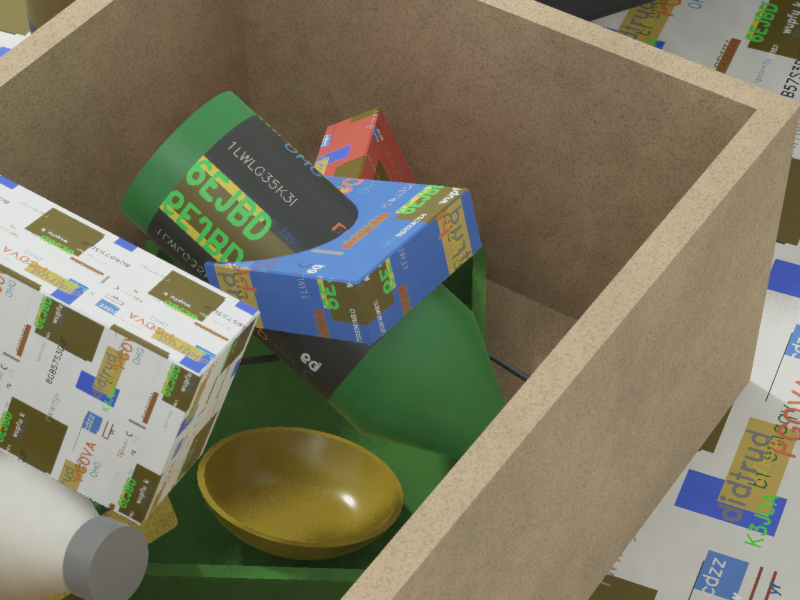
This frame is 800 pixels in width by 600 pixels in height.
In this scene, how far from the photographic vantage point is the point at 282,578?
2.631 ft

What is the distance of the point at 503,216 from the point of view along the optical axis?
0.942 m

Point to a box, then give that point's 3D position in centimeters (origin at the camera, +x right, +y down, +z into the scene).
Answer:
[361, 263], at (-1.5, -1.4, 74.7)

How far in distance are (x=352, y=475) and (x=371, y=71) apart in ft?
0.651

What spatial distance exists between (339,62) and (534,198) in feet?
0.384

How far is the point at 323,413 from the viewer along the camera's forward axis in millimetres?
909

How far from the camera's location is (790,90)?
109.1cm

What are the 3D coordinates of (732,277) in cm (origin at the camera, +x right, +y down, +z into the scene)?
(14.2, -1.0, 83.0)

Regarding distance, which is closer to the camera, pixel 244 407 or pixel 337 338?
pixel 337 338

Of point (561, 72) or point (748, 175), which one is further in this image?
point (561, 72)

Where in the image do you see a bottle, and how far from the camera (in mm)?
[291,209], 771 mm

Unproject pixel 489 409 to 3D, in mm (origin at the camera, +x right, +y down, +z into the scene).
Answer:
(36, 44, 781)

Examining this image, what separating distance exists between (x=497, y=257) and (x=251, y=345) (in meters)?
0.130

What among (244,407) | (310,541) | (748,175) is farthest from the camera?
(244,407)

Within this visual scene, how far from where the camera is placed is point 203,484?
82.9cm

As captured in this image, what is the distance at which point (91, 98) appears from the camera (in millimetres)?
880

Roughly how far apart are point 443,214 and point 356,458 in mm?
149

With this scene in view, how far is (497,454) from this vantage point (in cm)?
67.6

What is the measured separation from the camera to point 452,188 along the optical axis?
2.595 ft
